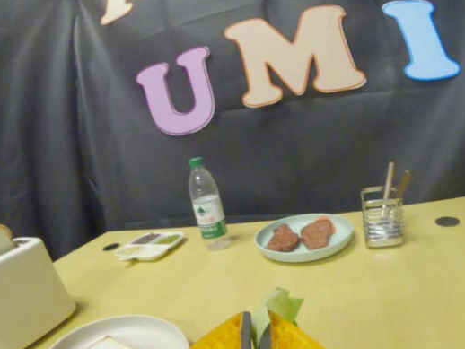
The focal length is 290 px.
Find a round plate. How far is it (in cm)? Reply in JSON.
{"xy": [303, 255], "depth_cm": 52.4}
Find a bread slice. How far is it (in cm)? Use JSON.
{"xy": [108, 344], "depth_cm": 29.9}
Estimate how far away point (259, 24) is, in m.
0.78
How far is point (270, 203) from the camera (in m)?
0.97
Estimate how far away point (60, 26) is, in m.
0.86
